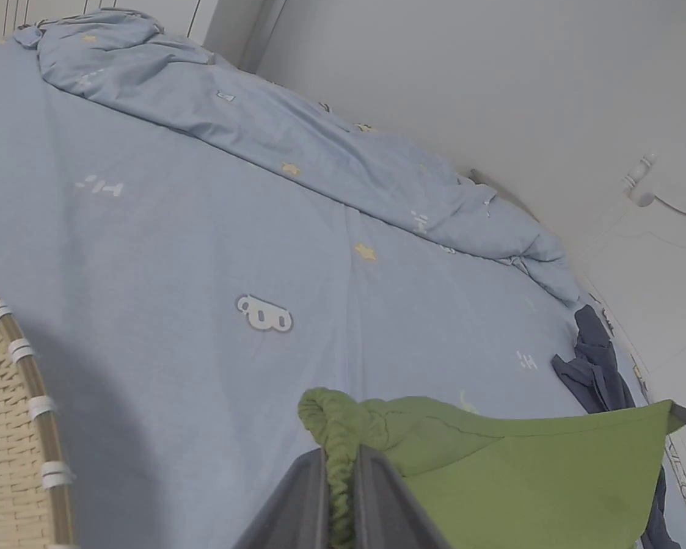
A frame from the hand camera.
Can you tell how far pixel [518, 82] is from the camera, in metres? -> approximately 1.236 metres
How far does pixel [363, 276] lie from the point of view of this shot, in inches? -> approximately 15.0 inches
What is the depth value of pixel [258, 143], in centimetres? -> approximately 46.7 centimetres
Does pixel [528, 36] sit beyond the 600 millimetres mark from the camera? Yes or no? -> yes
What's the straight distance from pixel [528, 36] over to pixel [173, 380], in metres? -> approximately 1.725 metres
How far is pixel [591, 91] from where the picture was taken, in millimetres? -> approximately 1215 millimetres
